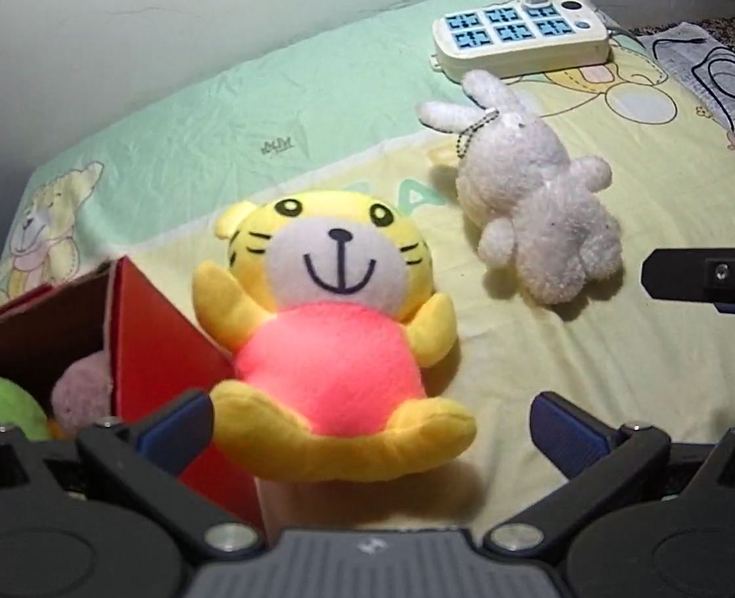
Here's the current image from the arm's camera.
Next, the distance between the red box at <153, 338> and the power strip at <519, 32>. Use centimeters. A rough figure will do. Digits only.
41
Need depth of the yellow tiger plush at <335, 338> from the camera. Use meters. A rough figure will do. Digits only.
0.24
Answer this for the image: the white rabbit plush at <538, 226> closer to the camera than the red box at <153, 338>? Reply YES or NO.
NO
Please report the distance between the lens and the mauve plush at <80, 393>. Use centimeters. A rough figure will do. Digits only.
21
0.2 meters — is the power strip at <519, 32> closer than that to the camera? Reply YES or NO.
NO
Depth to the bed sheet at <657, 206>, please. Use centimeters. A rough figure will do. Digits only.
31
